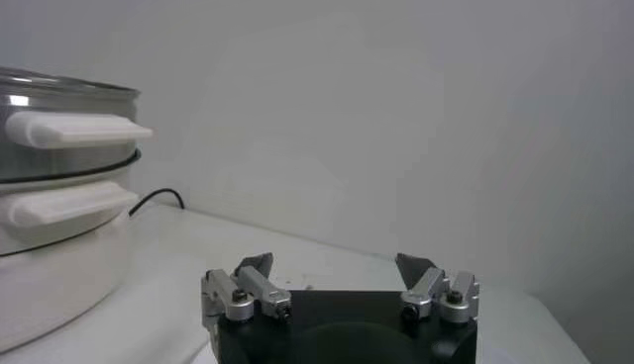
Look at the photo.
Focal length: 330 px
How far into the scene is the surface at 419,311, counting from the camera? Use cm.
14.7 centimetres
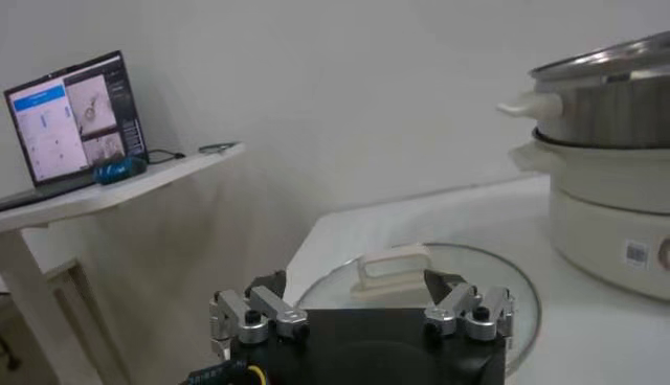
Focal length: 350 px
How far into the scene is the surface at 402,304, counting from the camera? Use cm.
39.9 centimetres
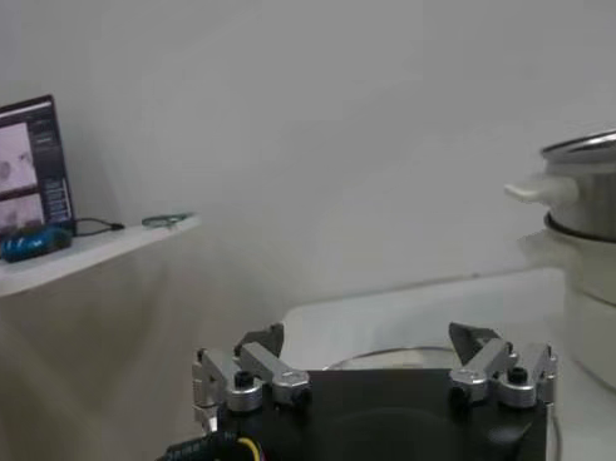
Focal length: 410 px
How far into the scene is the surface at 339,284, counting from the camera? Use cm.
77.6 centimetres
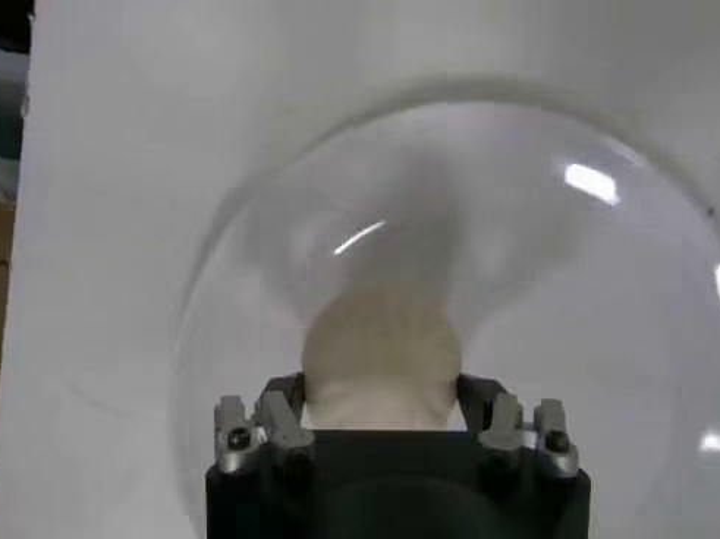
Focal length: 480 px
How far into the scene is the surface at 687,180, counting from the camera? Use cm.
28.9 centimetres
